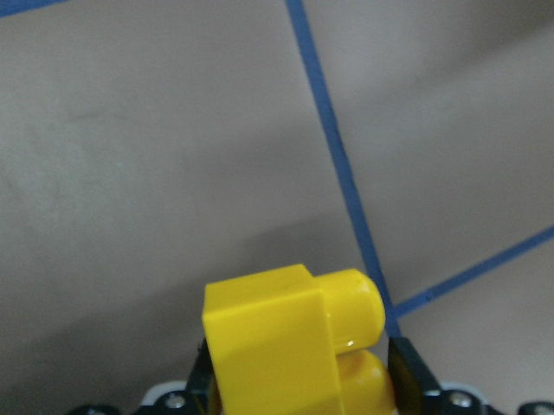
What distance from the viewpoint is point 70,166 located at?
0.201m

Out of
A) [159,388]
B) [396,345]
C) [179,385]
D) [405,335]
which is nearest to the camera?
[396,345]

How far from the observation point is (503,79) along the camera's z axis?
273 mm

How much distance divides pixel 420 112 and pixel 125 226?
0.190 meters

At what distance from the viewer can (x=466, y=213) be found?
275 millimetres

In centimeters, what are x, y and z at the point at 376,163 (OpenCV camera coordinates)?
(6.1, -2.8, 25.1)

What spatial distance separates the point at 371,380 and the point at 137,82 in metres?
0.176

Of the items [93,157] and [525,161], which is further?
[525,161]

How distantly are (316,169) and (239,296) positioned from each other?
13.0cm

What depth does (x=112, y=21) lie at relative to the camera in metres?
0.200

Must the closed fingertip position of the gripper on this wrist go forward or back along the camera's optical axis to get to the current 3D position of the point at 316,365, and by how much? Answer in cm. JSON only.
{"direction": "back", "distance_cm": 3.7}

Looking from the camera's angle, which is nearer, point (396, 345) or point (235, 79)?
point (396, 345)

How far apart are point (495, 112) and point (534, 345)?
0.181 meters

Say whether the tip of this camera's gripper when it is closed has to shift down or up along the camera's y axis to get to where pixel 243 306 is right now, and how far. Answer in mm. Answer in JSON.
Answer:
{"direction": "up", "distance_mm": 29}

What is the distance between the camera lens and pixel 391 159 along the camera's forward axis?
0.833ft

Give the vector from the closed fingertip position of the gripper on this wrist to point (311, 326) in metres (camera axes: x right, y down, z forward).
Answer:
(-0.003, -0.022, -0.038)

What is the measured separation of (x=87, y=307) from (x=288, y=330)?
13.6 centimetres

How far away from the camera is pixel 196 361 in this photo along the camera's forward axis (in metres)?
0.133

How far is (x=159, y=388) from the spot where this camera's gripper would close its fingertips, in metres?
0.090

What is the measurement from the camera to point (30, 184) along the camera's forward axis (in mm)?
197

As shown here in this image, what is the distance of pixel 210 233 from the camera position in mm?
224

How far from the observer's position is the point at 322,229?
245 mm

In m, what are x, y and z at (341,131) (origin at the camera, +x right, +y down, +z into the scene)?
(0.038, -0.047, 0.242)

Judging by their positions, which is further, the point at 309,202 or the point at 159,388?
the point at 309,202

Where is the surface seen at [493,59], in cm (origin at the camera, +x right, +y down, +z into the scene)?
(14.4, -10.1, 26.9)

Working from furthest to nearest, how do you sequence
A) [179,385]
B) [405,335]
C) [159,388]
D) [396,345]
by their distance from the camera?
[405,335] → [179,385] → [159,388] → [396,345]

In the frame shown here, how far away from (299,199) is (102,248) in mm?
111
